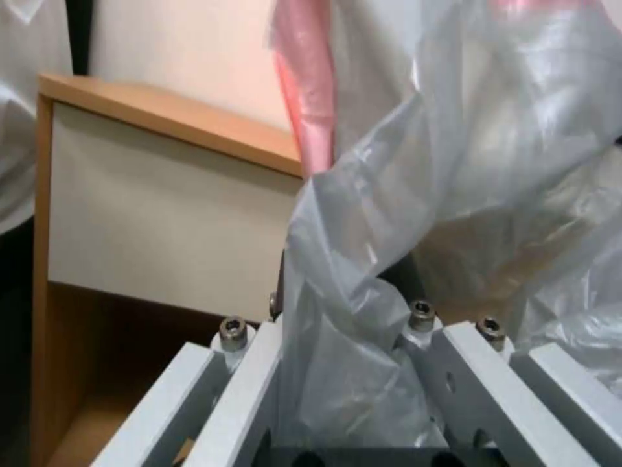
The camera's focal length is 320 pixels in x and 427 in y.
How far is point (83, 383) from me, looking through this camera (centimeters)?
48.2 centimeters
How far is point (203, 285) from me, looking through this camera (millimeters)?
369 millimeters
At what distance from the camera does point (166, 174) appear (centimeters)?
33.2 centimeters
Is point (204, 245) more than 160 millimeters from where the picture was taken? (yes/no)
Yes
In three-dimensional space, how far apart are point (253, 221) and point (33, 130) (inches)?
11.3 inches
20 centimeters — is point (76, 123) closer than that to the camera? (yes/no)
No
